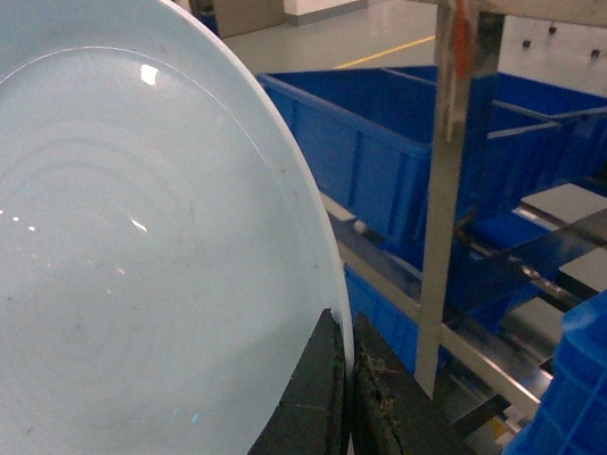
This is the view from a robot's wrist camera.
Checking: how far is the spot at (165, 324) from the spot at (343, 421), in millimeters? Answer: 59 mm
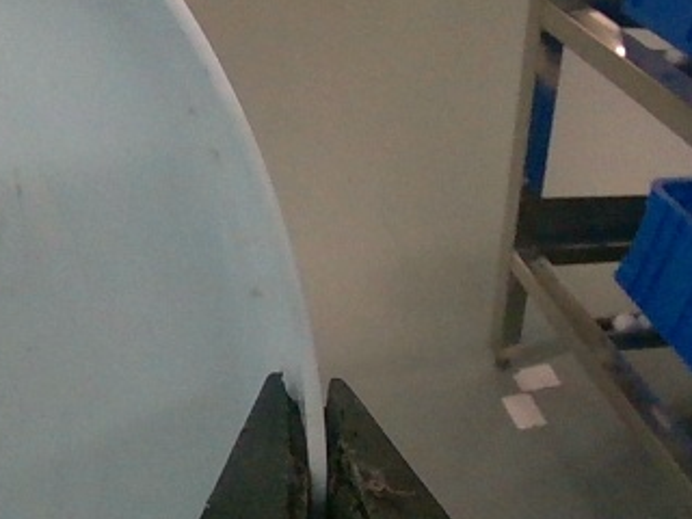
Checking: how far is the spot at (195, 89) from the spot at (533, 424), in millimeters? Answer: 1441 mm
